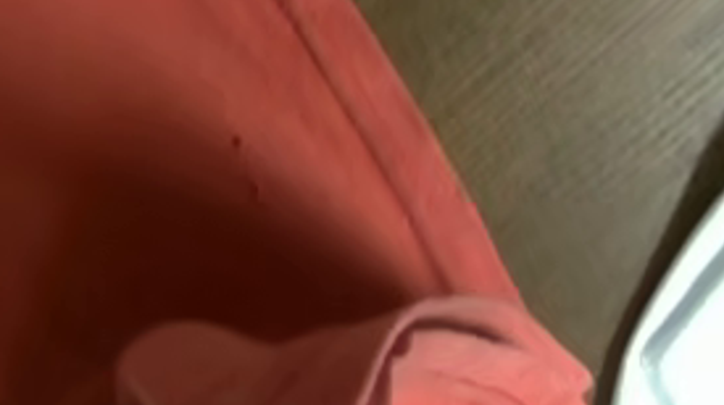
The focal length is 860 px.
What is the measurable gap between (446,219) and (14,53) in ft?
0.37

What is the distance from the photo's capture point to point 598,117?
0.690 feet

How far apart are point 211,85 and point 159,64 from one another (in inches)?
0.53

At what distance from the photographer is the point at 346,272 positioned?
21.1cm

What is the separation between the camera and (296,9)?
194mm

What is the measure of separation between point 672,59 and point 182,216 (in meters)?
0.12

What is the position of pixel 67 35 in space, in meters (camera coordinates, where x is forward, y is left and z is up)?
(0.194, 0.070, 0.040)

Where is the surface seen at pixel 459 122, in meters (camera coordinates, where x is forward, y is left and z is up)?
(0.208, -0.022, 0.019)

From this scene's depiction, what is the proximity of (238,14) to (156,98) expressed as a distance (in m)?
0.03

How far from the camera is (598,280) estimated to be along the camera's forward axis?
222mm

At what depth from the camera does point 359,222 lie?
208mm

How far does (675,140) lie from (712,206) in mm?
19

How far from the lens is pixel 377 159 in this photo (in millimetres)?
205

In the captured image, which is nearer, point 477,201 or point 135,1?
point 135,1

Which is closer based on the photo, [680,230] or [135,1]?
[135,1]

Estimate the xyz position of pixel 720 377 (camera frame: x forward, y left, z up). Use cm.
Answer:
(22.4, -8.7, -4.3)

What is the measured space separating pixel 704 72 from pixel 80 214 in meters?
0.15

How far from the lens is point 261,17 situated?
195 mm

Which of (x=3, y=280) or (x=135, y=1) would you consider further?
(x=3, y=280)

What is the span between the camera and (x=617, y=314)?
225 mm

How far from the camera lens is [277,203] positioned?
20.6cm
